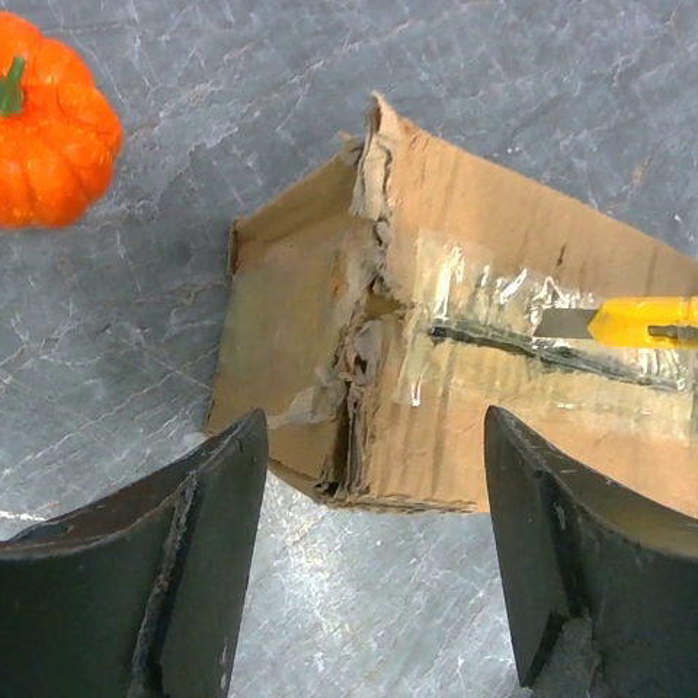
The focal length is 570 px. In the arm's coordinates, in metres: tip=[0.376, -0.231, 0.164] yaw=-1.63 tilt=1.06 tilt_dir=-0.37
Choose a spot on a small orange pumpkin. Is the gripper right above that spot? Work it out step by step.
Small orange pumpkin: at (7, 114)
Going straight down, the gripper lands at: (348, 424)
Error right in the picture: about -0.096 m
Error up in the picture: about 0.108 m
Picture right, in the arm's axes = (cos(yaw), sin(yaw)) = (cos(-1.63), sin(-1.63)) = (-0.059, -0.998)
Picture up, in the arm's axes = (-sin(yaw), cos(yaw)) = (0.998, -0.059)
Move = error right * picture right + error up * picture up = -0.096 * (-0.059, -0.998) + 0.108 * (0.998, -0.059) = (0.113, 0.089) m
New position = tip + move = (0.376, -0.231) + (0.113, 0.089) = (0.489, -0.142) m
Length of the move = sqrt(0.113^2 + 0.089^2) = 0.144 m
Lined up (within 0.02 m)? 0.144 >= 0.02, so no
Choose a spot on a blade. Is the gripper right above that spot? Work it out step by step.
Blade: at (570, 320)
Going straight down, the gripper lands at: (348, 424)
Error right in the picture: about 0.076 m
Error up in the picture: about 0.035 m
Picture right, in the arm's axes = (cos(yaw), sin(yaw)) = (cos(-1.63), sin(-1.63)) = (-0.059, -0.998)
Picture up, in the arm's axes = (-sin(yaw), cos(yaw)) = (0.998, -0.059)
Move = error right * picture right + error up * picture up = 0.076 * (-0.059, -0.998) + 0.035 * (0.998, -0.059) = (0.030, -0.078) m
New position = tip + move = (0.376, -0.231) + (0.030, -0.078) = (0.406, -0.309) m
Length of the move = sqrt(0.030^2 + (-0.078)^2) = 0.084 m
Lined up (within 0.02 m)? 0.084 >= 0.02, so no
